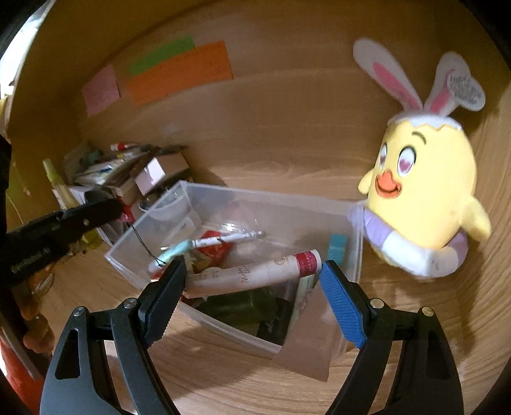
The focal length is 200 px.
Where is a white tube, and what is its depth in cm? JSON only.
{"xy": [213, 281], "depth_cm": 10.9}
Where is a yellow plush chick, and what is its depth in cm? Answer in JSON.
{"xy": [419, 186], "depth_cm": 12.7}
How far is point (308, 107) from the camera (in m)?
0.236
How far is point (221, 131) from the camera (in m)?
0.294
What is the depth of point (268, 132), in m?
0.277
